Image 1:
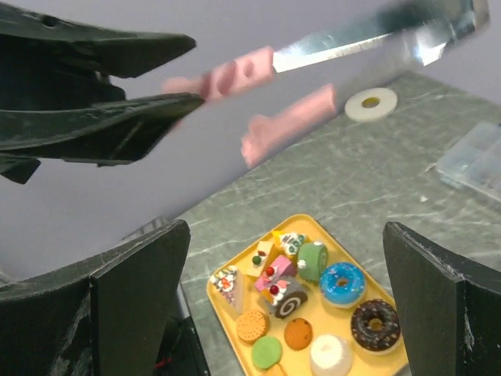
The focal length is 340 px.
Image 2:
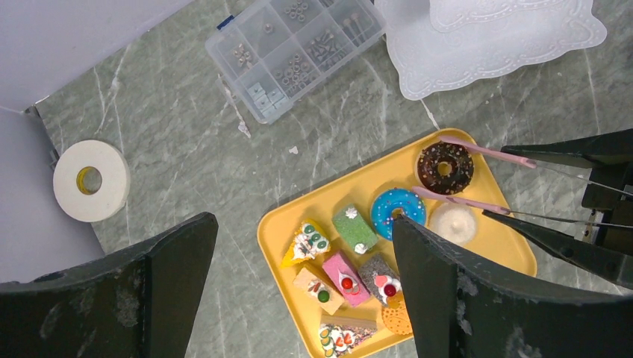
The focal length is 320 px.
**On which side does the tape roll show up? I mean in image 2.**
left

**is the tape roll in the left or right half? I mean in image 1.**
right

